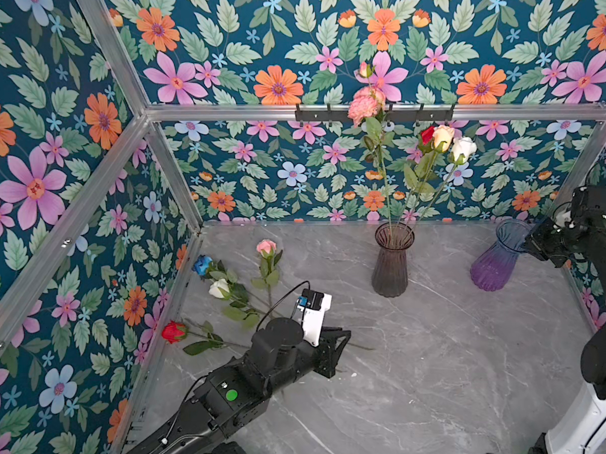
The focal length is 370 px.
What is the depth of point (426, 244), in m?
1.175
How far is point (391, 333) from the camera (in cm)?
97.4
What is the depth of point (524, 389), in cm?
88.5
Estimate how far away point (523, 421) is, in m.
0.839
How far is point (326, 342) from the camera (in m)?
0.614
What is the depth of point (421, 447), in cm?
80.4
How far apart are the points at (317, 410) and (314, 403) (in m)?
0.018
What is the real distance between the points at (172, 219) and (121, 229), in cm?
25.0
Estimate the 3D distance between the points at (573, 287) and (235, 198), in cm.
108.8
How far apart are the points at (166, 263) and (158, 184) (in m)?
0.231
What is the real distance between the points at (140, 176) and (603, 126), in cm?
121.3
